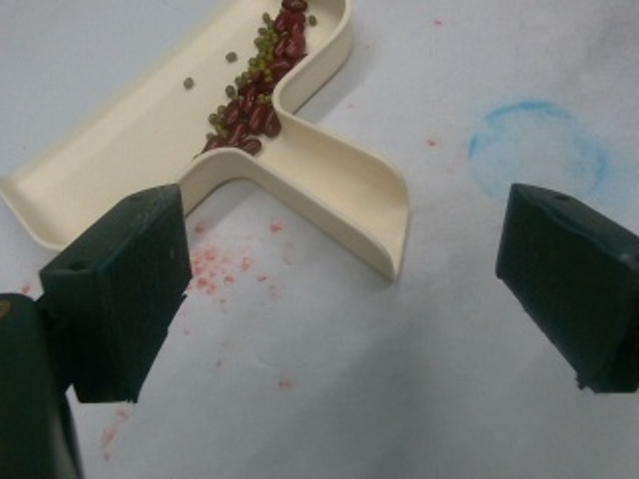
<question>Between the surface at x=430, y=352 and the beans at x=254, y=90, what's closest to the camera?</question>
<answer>The surface at x=430, y=352.</answer>
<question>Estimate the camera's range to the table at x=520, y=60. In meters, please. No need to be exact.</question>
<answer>0.18 meters.</answer>
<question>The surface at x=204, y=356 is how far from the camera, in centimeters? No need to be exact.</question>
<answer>15 centimeters.</answer>
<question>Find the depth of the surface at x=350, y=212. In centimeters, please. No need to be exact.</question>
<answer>16 centimeters.</answer>
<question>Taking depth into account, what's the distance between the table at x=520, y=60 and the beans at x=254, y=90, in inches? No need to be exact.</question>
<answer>5 inches.</answer>
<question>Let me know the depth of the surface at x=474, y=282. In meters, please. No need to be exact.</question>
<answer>0.14 meters.</answer>
